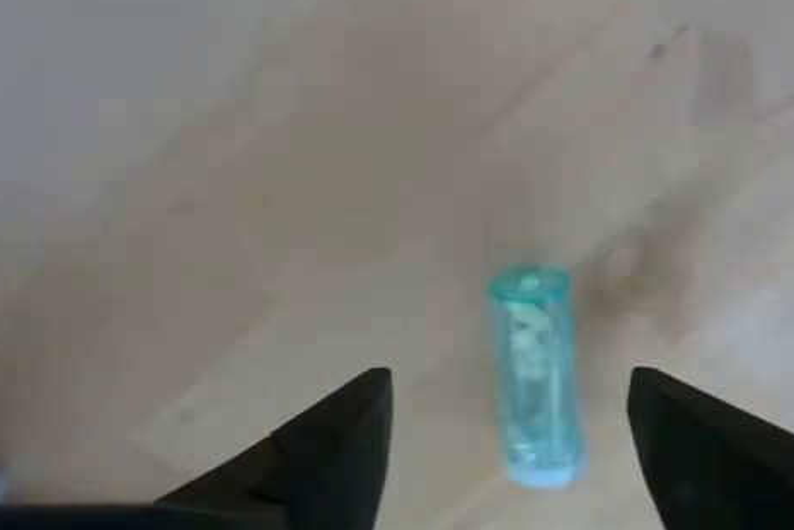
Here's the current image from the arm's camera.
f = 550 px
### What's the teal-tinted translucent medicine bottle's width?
About 2.3 centimetres.

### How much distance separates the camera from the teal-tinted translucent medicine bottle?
About 16.0 centimetres.

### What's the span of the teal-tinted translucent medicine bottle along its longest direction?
About 7.0 centimetres.

